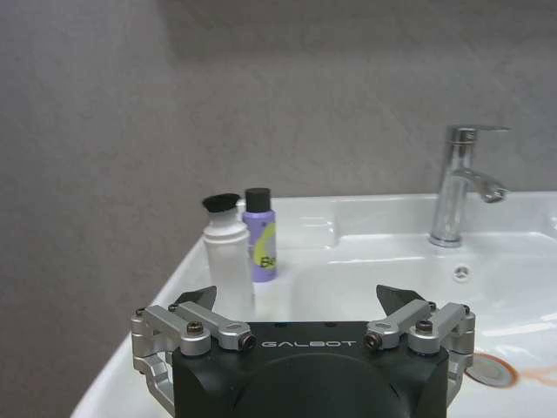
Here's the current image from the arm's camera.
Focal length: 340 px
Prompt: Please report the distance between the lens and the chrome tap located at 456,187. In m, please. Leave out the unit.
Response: 0.517

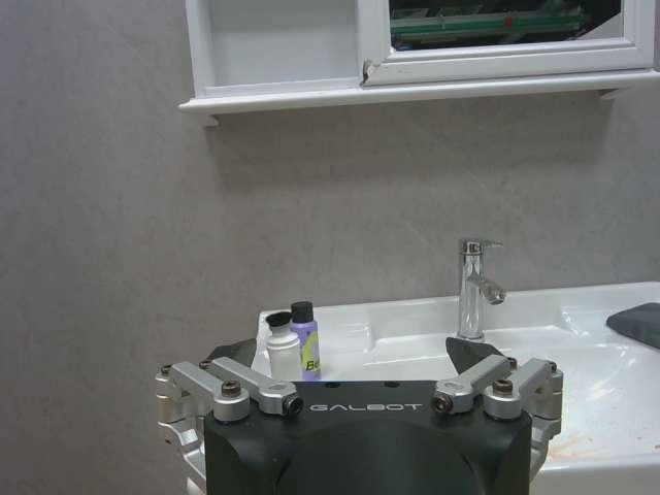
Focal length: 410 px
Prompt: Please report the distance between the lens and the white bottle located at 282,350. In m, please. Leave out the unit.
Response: 0.453

